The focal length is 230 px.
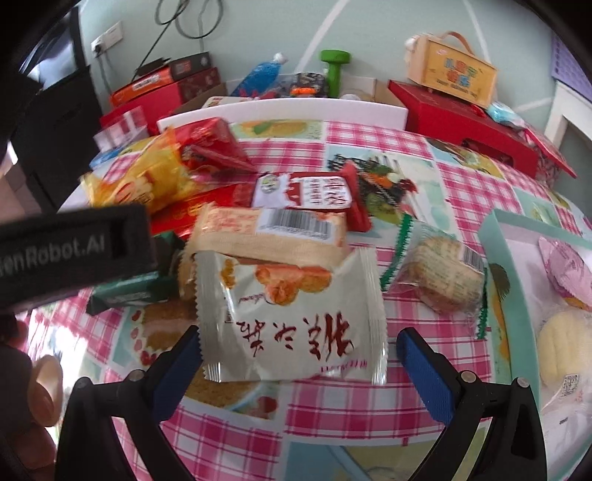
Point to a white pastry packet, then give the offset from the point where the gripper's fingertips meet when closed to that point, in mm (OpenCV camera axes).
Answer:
[292,318], offset (-4, -12, -37)

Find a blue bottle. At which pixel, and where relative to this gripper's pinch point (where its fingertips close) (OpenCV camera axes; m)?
(261,76), offset (-0.092, -0.470, 0.270)

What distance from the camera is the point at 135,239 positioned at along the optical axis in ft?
0.17

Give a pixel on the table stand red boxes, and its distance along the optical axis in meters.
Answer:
[455,122], 0.271 meters

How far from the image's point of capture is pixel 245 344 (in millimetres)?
94

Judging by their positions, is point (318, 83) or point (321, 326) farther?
point (318, 83)

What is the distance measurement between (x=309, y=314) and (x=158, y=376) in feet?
0.22

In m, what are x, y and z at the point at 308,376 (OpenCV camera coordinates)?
(0.004, 0.052, 0.093)

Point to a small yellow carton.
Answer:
(451,72)

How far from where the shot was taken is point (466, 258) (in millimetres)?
119

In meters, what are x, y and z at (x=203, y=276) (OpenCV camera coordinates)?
(-0.044, 0.007, 0.098)

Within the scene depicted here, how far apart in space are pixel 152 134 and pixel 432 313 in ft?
2.06

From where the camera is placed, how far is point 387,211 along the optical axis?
0.565 feet

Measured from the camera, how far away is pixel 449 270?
0.11 meters

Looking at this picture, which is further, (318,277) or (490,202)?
(490,202)

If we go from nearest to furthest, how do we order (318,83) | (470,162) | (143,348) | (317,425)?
(317,425)
(143,348)
(470,162)
(318,83)

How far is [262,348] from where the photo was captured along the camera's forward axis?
0.09 m

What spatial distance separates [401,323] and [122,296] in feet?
0.57

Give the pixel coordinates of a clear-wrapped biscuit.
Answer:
[437, 274]

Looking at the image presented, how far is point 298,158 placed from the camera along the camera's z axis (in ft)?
0.68

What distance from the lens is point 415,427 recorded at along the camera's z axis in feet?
0.27

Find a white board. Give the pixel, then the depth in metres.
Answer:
(281, 111), 0.272 metres

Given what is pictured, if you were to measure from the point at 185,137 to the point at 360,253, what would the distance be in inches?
7.06
